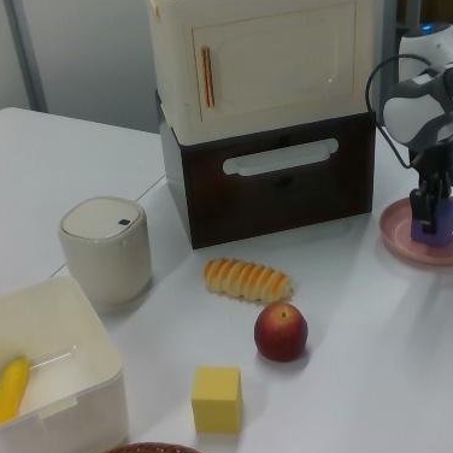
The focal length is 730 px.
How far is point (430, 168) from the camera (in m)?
1.176
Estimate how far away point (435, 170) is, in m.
1.177
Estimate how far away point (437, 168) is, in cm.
117.4
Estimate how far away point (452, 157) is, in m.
1.175
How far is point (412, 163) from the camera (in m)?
1.199
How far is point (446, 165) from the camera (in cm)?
117.4
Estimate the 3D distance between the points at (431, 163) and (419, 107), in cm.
21.8
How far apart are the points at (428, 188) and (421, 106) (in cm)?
25.5
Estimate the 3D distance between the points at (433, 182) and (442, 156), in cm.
5.2
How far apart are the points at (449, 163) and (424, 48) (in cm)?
20.7
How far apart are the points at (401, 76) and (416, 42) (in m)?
0.065
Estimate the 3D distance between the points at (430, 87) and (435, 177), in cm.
28.5
